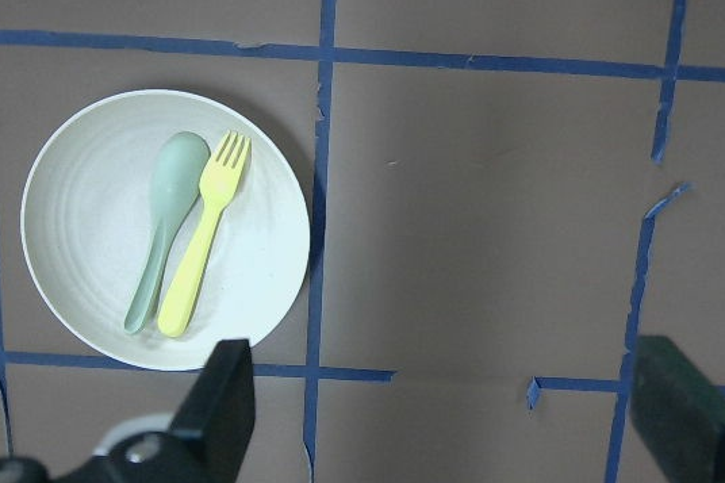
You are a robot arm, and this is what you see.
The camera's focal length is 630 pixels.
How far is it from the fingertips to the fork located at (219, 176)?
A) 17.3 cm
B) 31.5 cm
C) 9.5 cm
B
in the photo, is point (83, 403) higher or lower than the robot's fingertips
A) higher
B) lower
B
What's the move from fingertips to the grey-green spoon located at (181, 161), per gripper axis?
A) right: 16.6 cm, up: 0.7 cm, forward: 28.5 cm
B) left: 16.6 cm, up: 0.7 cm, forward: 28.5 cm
B
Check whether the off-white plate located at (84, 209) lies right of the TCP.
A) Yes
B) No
B
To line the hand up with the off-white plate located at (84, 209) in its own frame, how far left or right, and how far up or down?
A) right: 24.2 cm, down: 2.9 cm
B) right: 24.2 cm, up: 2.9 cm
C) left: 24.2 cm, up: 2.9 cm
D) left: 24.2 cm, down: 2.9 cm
D
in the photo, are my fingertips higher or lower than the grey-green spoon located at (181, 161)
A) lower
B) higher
A
